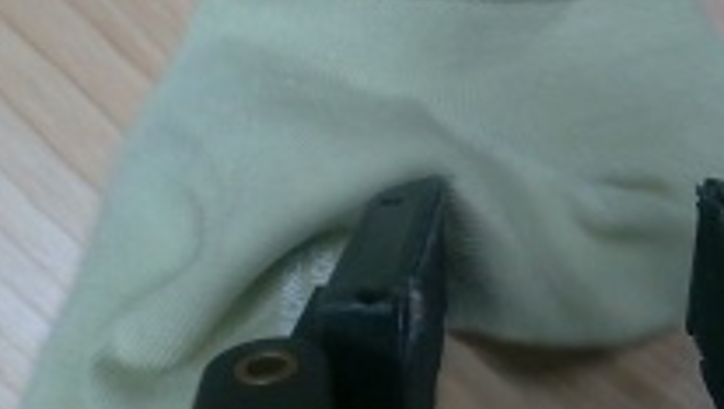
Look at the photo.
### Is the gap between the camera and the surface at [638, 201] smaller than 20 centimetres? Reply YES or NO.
YES.

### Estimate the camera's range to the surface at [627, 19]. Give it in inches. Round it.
5 inches.

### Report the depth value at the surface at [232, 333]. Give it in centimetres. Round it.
10 centimetres.

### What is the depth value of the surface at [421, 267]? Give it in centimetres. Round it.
8 centimetres.

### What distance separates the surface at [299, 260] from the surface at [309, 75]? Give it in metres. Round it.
0.03 metres.

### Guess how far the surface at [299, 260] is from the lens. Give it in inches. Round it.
4 inches.

